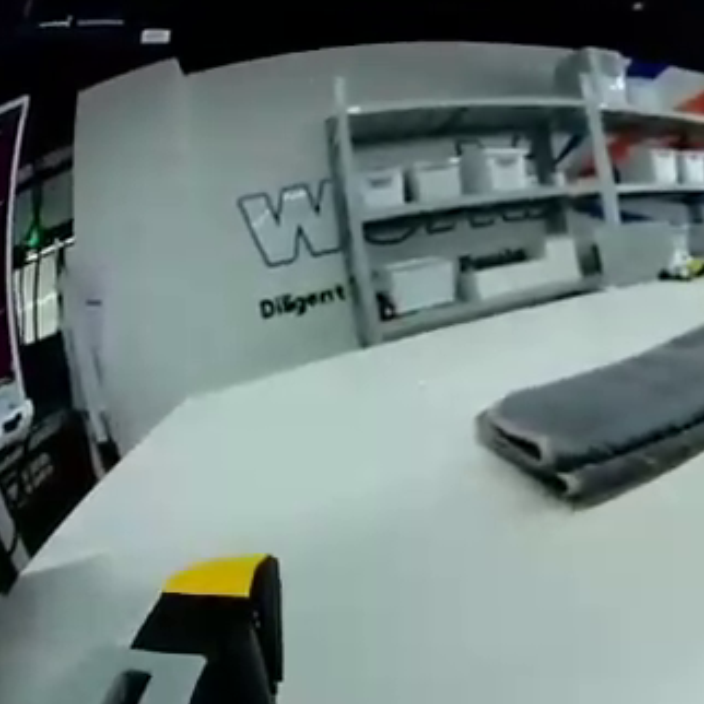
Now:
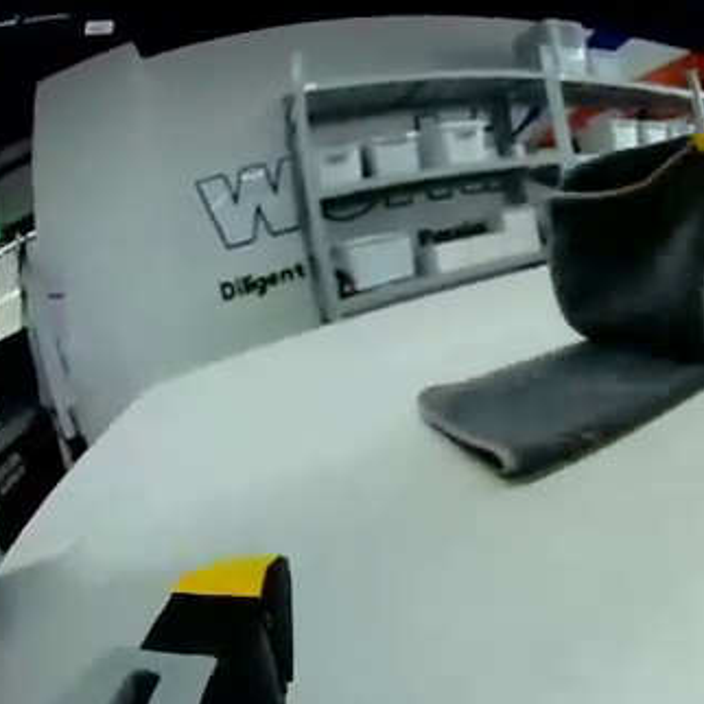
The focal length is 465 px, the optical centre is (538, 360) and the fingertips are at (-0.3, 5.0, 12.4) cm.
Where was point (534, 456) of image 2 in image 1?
[596, 477]
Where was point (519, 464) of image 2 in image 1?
[582, 486]
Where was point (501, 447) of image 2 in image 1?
[566, 467]
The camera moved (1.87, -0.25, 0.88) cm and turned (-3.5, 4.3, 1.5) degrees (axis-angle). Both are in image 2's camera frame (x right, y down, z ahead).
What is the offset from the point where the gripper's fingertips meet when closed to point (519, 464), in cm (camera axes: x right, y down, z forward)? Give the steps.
Match in image 1: (582, 486)
Lens distortion: too large to triangulate
Estimated depth ≈ 25.6 cm
Right of the camera = (x − centre x) × depth / focal length = (519 − 538) × 25.6 / 465 = -1.0 cm
Down from the camera = (y − centre y) × depth / focal length = (464 − 360) × 25.6 / 465 = 5.7 cm
Offset = (right, down, depth) − fingertips = (-1.0, 5.7, 25.6) − (-0.3, 5.0, 12.4) = (-0.7, 0.7, 13.2) cm
Between the fingers? no
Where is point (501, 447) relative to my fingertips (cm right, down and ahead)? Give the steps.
Match in image 1: (566, 467)
Lens distortion: small
Corrected for the turn = (566, 467) rotated by (3.5, -4.3, -1.5) degrees = (533, 437)
Parallax in x = 533 − 501 = 32 px
Pixels from centre = 533 − 538 = -5 px
Depth = (focal length × move right − pixels from centre × move ahead) / parallax = (465 × 1.87 − (-5) × 0.88) / 32 = (869.55 − (-4.4)) / 32 = 873.95 / 32 = 27.3 cm
Right of the camera = (x − centre x) × depth / focal length = (501 − 538) × 27.3 / 465 = -2.2 cm
Down from the camera = (y − centre y) × depth / focal length = (447 − 360) × 27.3 / 465 = 5.1 cm
Offset = (right, down, depth) − fingertips = (-2.2, 5.1, 27.3) − (-0.3, 5.0, 12.4) = (-1.9, 0.1, 14.9) cm
Between the fingers? no
